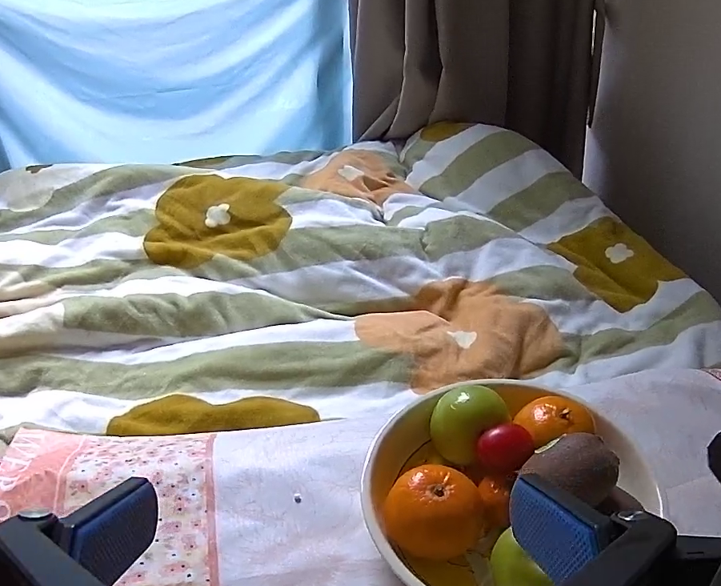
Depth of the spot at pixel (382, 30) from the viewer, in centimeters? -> 122.9 centimeters.
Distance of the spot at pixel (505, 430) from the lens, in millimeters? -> 353 millimeters.
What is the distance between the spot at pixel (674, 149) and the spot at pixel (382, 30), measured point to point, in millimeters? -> 685 millimeters.
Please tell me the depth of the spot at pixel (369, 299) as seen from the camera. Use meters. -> 0.865 meters.
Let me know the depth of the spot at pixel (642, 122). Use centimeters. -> 124.0 centimeters.
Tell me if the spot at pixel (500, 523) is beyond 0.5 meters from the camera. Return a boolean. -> False
